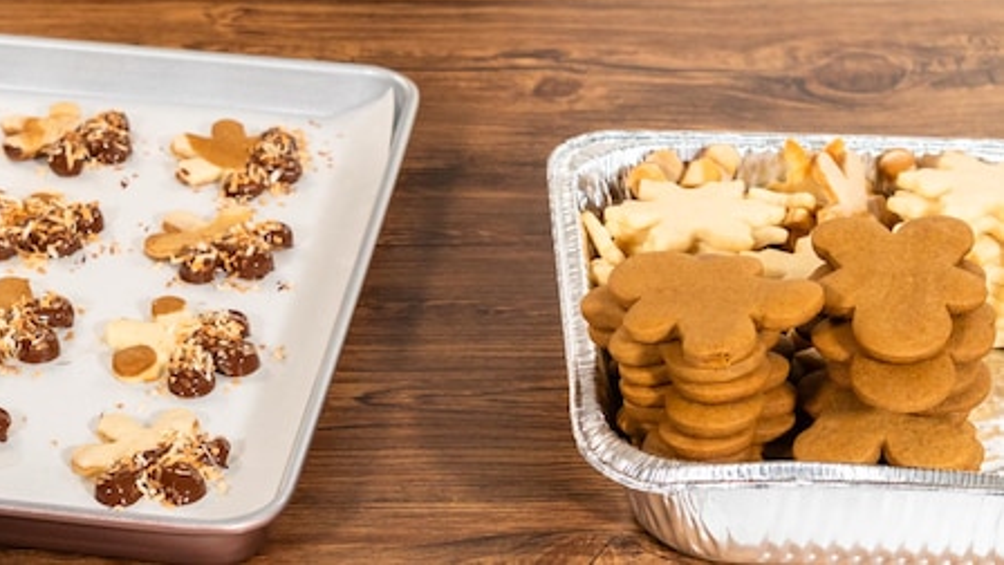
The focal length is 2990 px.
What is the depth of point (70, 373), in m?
1.436
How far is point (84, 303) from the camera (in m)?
1.489
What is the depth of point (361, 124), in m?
1.641
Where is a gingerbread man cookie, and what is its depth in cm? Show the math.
Position in the image: (709, 303)
Edges: (612, 292), (816, 312)
Span in pixels = √((816 − 612)² + (312 − 292)²) = 205 px
True span ≈ 8.9 cm
Distance from the camera = focal length × true span ÷ span in pixels = 2990 × 8.9 ÷ 205 = 129.8 cm
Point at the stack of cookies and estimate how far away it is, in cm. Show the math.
Position in the image: (897, 346)
Edges: (890, 462), (908, 220)
Span in pixels = √((908 − 890)² + (462 − 220)²) = 243 px
True span ≈ 10.5 cm
Distance from the camera = focal length × true span ÷ span in pixels = 2990 × 10.5 ÷ 243 = 129.2 cm
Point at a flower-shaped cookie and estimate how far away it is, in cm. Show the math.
Position in the image: (700, 218)
Edges: (606, 223), (812, 202)
Span in pixels = √((812 − 606)² + (223 − 202)²) = 207 px
True span ≈ 9.9 cm
Distance from the camera = focal length × true span ÷ span in pixels = 2990 × 9.9 ÷ 207 = 143.0 cm
